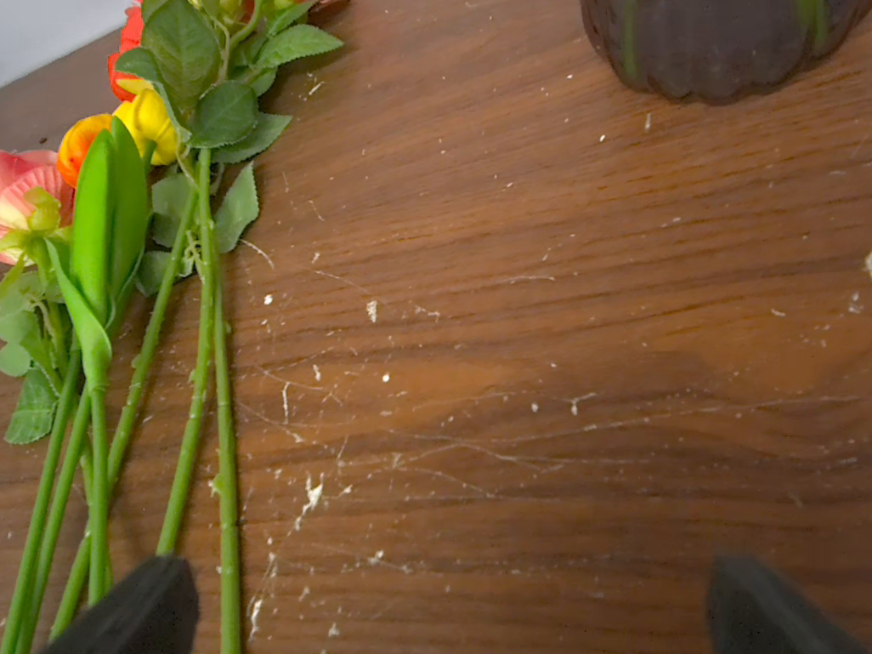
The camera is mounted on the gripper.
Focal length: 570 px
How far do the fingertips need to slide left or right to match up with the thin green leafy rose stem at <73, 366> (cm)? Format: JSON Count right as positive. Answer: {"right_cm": -16.7}
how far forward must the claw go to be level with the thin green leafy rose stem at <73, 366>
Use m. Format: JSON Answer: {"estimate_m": 0.162}
